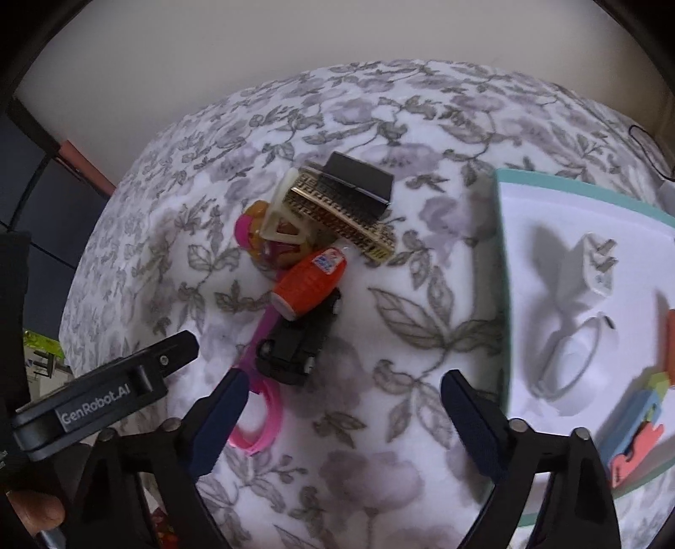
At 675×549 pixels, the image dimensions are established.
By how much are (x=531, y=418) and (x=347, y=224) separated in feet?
0.56

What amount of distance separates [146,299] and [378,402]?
0.28 m

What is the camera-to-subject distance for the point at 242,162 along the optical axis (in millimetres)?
269

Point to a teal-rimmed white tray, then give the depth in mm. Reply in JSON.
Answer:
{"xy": [527, 202], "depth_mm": 158}

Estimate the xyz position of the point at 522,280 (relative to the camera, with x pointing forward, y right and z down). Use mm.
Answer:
(144, 121, -12)

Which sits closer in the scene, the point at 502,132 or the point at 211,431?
the point at 211,431

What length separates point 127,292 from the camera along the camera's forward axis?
26.9 cm

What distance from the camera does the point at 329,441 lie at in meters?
0.15

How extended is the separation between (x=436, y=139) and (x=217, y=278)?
9.66 inches

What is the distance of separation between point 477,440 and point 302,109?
39.1 centimetres

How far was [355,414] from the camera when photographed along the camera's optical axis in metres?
0.15

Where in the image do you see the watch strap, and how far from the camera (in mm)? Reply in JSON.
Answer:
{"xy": [262, 418], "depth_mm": 165}

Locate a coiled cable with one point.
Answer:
[565,359]

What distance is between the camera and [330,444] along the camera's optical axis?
0.15 meters

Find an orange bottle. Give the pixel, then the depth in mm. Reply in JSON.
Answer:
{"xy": [310, 282], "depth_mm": 152}

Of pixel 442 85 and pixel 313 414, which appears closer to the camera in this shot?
pixel 313 414

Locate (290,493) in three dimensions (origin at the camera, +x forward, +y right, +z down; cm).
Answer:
(14.0, -3.6, 13.5)

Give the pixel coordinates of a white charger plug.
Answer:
(597,266)

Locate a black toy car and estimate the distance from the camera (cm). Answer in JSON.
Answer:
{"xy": [295, 342], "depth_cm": 14.5}

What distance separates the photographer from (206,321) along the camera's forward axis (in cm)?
20.7

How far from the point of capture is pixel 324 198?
15.2 centimetres

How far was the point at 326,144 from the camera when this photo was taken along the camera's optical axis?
0.24m

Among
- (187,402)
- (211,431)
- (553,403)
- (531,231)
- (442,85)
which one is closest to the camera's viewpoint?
(211,431)
